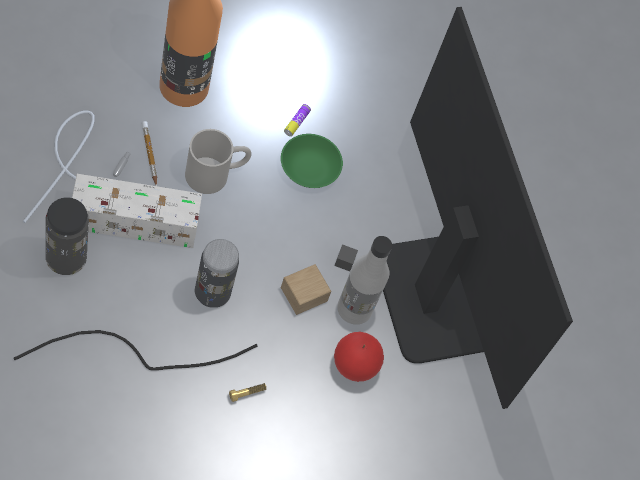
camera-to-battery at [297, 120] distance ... 2.58 metres
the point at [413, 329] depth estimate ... 2.44 metres
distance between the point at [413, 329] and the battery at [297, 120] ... 0.43 metres
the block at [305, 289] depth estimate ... 2.40 metres
